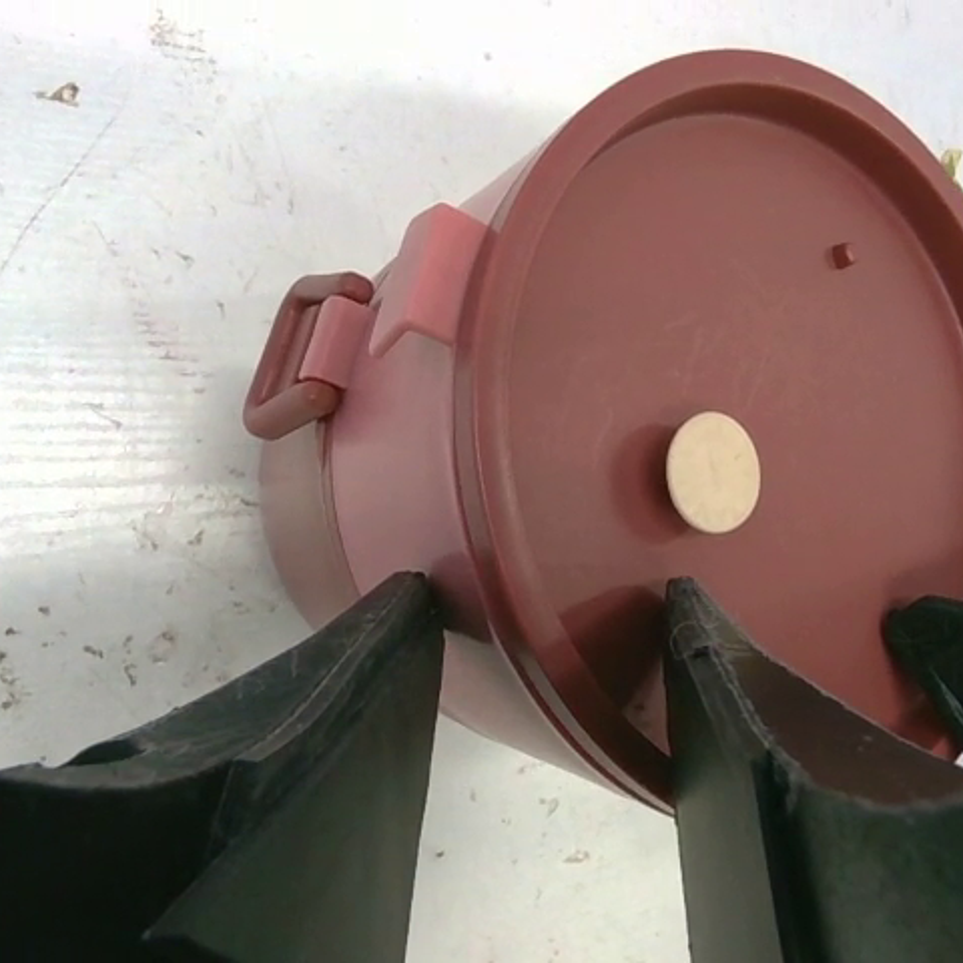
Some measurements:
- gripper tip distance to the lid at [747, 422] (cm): 4.9
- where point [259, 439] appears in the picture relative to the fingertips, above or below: above
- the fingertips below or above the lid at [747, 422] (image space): below
